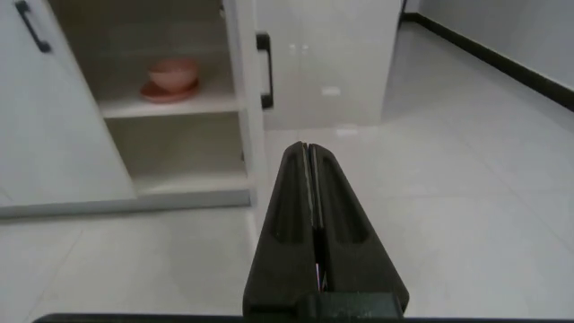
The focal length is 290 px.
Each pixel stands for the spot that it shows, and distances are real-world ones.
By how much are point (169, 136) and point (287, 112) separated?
0.56 meters

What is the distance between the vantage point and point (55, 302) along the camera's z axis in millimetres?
824

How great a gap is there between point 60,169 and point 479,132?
5.632ft

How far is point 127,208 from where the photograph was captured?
1.07 m

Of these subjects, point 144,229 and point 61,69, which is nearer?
point 61,69

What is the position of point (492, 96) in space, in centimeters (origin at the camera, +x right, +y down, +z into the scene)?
(122.0, -38.4, 168.9)

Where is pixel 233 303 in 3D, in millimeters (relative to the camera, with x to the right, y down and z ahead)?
(-137, 388, 803)

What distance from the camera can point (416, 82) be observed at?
187.6cm

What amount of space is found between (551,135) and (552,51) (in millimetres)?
512

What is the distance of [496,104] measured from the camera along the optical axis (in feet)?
5.29

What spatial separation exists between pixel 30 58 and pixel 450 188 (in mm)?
1356

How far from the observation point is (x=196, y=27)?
1132 millimetres

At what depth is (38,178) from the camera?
899 millimetres

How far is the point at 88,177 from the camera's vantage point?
909 millimetres

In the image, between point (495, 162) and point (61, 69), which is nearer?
point (61, 69)

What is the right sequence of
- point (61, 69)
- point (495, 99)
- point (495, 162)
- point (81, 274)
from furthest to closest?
point (495, 99) > point (495, 162) > point (81, 274) > point (61, 69)

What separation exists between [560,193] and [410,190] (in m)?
0.55

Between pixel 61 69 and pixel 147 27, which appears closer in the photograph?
pixel 61 69

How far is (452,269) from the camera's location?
2.821 feet

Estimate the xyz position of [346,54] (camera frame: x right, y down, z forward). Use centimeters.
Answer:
(27.7, -47.5, 128.4)

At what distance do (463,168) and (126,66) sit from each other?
4.548 ft

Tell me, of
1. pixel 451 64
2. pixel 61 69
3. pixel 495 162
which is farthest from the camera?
pixel 451 64

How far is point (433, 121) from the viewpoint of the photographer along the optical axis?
1.50 metres
